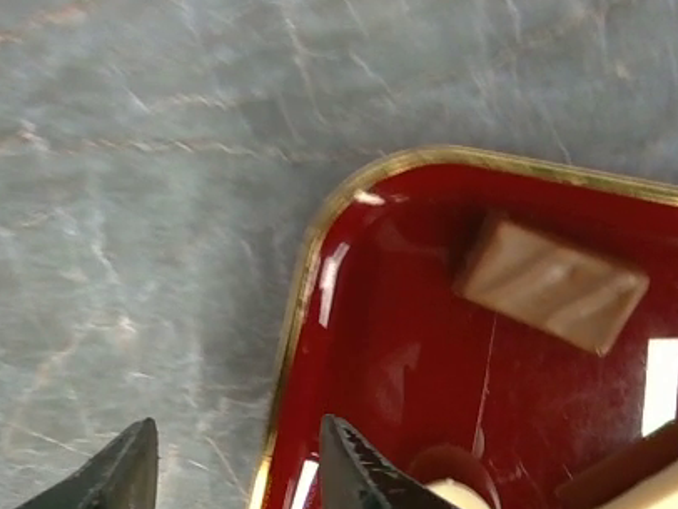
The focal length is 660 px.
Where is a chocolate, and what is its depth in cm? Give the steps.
Location: (575, 292)
Opposite edges: (474, 250), (629, 317)
Size in the image = √((629 - 474)² + (317 - 250)²) = 169 px
Real size ≈ 3.4 cm
Depth = focal length · real size / size in the image = 660 · 3.4 / 169 = 13.3 cm
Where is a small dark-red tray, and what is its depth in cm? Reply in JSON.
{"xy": [393, 354], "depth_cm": 16.3}
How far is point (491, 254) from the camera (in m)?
0.139
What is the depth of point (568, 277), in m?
0.136
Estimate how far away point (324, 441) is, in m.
0.151
